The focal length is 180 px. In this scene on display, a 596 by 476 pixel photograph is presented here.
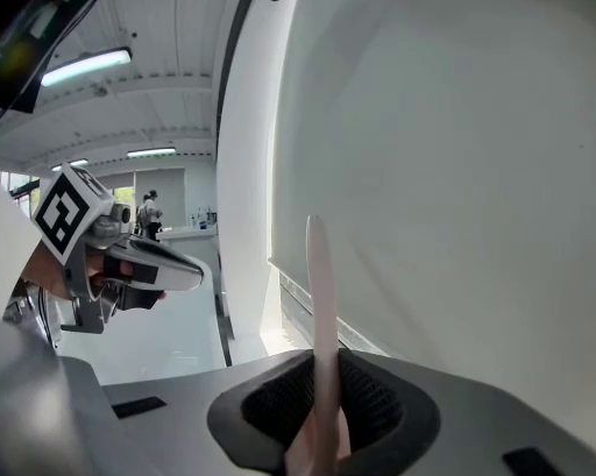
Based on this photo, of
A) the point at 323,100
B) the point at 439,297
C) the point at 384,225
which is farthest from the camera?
the point at 323,100

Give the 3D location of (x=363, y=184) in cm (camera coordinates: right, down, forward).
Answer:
(8.1, -6.9, 21.0)

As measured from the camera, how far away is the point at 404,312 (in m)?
0.16

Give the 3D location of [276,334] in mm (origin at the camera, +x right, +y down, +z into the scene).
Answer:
(-98, 393, 665)

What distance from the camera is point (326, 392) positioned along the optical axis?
78 millimetres

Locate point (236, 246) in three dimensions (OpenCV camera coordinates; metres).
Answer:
(-0.215, 0.026, 0.616)

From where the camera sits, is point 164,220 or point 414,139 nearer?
point 414,139

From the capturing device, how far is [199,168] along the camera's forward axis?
16.877 feet

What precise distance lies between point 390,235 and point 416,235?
0.03 m

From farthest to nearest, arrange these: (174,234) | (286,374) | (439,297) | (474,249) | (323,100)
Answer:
(174,234) > (323,100) > (439,297) > (474,249) > (286,374)

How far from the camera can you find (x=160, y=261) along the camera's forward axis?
0.16 meters

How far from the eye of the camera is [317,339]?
9.6 centimetres

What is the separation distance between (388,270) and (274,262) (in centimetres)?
48.1

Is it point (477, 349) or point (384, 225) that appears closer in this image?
point (477, 349)

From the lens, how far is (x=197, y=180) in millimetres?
5180

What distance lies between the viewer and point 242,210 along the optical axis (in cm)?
61.1

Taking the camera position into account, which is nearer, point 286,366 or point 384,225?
point 286,366

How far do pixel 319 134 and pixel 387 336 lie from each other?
342mm

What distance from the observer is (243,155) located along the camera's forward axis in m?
0.59

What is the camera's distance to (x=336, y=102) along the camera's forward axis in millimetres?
251

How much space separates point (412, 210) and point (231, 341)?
2.443ft

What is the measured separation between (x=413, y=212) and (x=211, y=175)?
20.144ft

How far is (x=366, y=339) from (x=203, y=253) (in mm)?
1622
